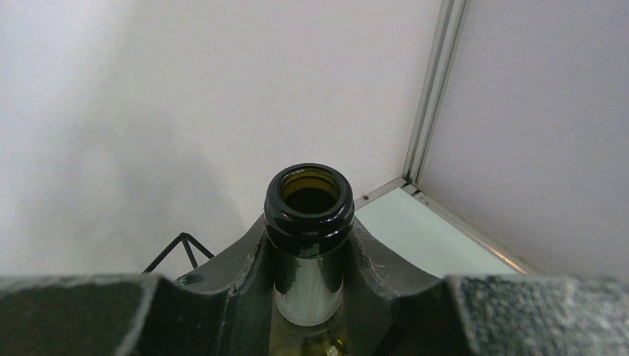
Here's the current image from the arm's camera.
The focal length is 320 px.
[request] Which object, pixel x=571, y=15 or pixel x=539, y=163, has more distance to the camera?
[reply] Pixel x=539, y=163.
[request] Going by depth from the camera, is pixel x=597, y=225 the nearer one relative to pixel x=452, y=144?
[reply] Yes.
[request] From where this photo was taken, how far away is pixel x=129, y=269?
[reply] 40.2 cm.
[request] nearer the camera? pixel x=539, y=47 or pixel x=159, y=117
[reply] Pixel x=159, y=117.
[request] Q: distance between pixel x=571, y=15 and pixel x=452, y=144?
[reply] 25.8 cm.
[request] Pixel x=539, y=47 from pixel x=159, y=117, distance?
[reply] 49.9 cm.
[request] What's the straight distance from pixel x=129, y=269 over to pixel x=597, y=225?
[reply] 65.5 cm.
